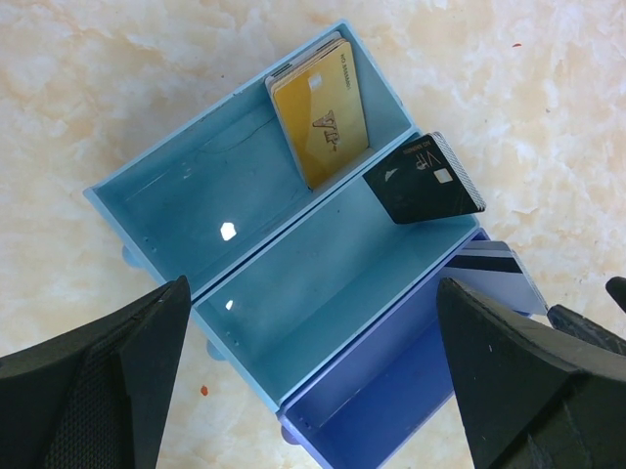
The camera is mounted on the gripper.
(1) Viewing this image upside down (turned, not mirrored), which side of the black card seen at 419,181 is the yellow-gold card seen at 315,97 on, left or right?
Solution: right
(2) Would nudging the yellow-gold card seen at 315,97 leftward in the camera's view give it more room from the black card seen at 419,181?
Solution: yes
